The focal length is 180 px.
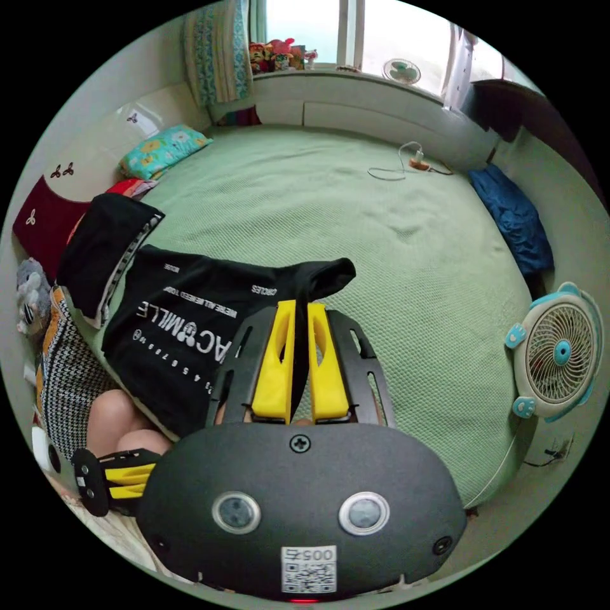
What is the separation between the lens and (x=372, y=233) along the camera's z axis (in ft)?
1.255

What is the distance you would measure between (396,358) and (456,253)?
0.369m

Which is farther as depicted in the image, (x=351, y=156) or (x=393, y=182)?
(x=351, y=156)

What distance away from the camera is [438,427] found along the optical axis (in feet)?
0.730

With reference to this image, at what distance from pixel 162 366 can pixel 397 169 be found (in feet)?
3.392

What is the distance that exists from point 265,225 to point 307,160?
1.523ft

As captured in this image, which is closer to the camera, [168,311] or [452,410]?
[452,410]

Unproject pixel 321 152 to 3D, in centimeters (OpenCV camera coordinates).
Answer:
(6.7, -72.5, 63.0)

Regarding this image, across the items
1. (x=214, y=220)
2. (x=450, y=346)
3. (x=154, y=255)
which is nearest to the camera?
(x=450, y=346)

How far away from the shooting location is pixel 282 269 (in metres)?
0.335

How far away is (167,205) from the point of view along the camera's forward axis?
0.463 metres

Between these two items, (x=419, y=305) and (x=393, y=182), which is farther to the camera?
(x=393, y=182)

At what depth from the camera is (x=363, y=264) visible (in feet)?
1.121

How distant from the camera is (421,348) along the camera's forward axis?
10.85 inches

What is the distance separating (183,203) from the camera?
45.4cm

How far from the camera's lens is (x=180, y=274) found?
333 mm

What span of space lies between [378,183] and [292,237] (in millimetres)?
417

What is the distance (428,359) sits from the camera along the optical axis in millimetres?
268

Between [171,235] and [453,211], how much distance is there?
94.8cm

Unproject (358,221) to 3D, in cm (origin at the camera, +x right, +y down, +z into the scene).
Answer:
(12.8, -21.8, 40.0)

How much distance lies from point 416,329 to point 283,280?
263mm

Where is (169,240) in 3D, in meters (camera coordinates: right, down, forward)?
(-0.385, -0.192, 0.387)

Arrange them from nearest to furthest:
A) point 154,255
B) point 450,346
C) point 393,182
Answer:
point 450,346, point 154,255, point 393,182
